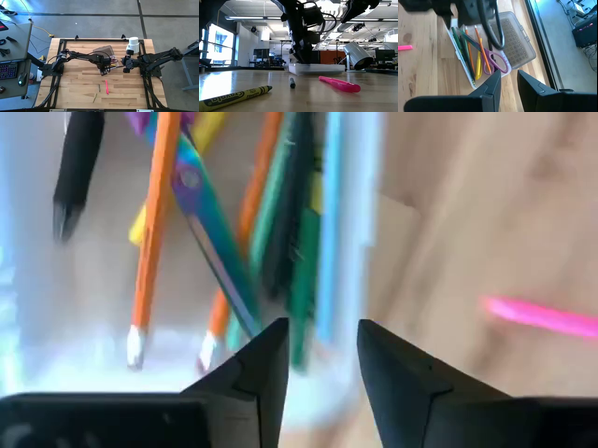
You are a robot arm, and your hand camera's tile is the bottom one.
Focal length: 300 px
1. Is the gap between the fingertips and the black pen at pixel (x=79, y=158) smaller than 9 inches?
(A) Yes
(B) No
A
